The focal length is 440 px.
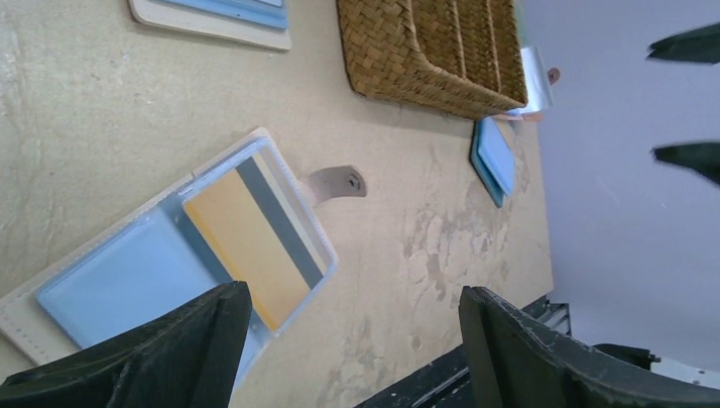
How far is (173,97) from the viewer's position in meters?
0.227

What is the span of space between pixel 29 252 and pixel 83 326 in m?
0.035

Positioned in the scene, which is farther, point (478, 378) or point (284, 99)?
point (284, 99)

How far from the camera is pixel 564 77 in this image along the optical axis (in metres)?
0.758

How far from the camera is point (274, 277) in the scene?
24.3 cm

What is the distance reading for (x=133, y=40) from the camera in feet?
0.704

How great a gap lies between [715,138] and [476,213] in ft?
1.381

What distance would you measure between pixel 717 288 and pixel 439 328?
505 mm

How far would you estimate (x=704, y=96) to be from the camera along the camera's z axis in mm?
630

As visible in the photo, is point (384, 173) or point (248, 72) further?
point (384, 173)

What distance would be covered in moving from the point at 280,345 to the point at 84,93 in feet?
0.545

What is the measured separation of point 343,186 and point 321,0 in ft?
0.491

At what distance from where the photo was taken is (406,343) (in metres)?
0.366

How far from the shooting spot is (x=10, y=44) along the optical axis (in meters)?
0.176

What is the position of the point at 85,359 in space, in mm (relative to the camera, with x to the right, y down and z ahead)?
(-52, 29, 82)

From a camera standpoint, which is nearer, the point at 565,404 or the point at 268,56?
the point at 565,404

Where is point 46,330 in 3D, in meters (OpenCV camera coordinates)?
(-0.122, 0.049, 0.170)

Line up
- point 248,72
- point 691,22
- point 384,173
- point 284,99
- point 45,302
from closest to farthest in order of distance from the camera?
point 45,302 < point 248,72 < point 284,99 < point 384,173 < point 691,22

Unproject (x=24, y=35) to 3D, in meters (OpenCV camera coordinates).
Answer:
(-0.134, -0.067, 0.180)

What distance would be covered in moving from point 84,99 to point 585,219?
2.454 feet

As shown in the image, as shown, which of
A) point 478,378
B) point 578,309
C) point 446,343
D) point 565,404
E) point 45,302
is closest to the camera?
point 565,404

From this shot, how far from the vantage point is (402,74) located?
318 millimetres

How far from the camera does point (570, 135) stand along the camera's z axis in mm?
751
